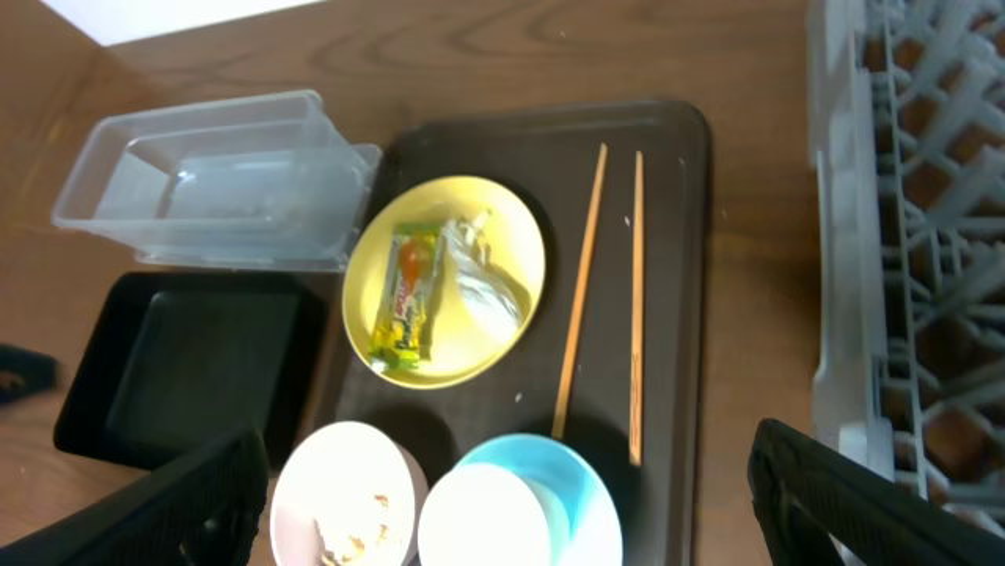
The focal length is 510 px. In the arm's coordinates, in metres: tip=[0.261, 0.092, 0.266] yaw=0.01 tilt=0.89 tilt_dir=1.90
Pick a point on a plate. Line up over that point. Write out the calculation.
Plate: pixel (465, 351)
Spot straight below the gripper: (654, 490)
Error right in the image ~ -0.134 m
Error up in the image ~ 0.103 m
Image right, in the arm's axes = (cos(yaw), sin(yaw)) = (cos(0.01), sin(0.01)) = (1.000, 0.010)
Image up, in the arm's axes = (-sin(yaw), cos(yaw)) = (-0.010, 1.000)
Move = error right * image right + error up * image up = -0.134 * (1.000, 0.010) + 0.103 * (-0.010, 1.000) = (-0.135, 0.102) m
Target = tip + move = (0.261, 0.092) + (-0.135, 0.102) = (0.126, 0.194) m
Distance to move = sqrt((-0.135)**2 + 0.102**2) = 0.169 m
Already lined up (within 0.02 m)? 0.169 >= 0.02, so no
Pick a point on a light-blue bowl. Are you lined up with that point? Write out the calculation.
Light-blue bowl: pixel (539, 458)
Spot straight below the gripper: (654, 490)
Error right in the image ~ -0.063 m
Error up in the image ~ 0.019 m
Image right, in the arm's axes = (cos(yaw), sin(yaw)) = (cos(0.01), sin(0.01)) = (1.000, 0.010)
Image up, in the arm's axes = (-sin(yaw), cos(yaw)) = (-0.010, 1.000)
Move = error right * image right + error up * image up = -0.063 * (1.000, 0.010) + 0.019 * (-0.010, 1.000) = (-0.063, 0.018) m
Target = tip + move = (0.261, 0.092) + (-0.063, 0.018) = (0.198, 0.110) m
Distance to move = sqrt((-0.063)**2 + 0.018**2) = 0.066 m
Lined up (within 0.02 m)? 0.066 >= 0.02, so no
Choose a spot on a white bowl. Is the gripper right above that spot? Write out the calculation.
White bowl: pixel (347, 469)
Spot straight below the gripper: (654, 490)
Error right in the image ~ -0.224 m
Error up in the image ~ 0.015 m
Image right, in the arm's axes = (cos(yaw), sin(yaw)) = (cos(0.01), sin(0.01)) = (1.000, 0.010)
Image up, in the arm's axes = (-sin(yaw), cos(yaw)) = (-0.010, 1.000)
Move = error right * image right + error up * image up = -0.224 * (1.000, 0.010) + 0.015 * (-0.010, 1.000) = (-0.224, 0.013) m
Target = tip + move = (0.261, 0.092) + (-0.224, 0.013) = (0.037, 0.105) m
Distance to move = sqrt((-0.224)**2 + 0.013**2) = 0.224 m
Lined up (within 0.02 m)? 0.224 >= 0.02, so no
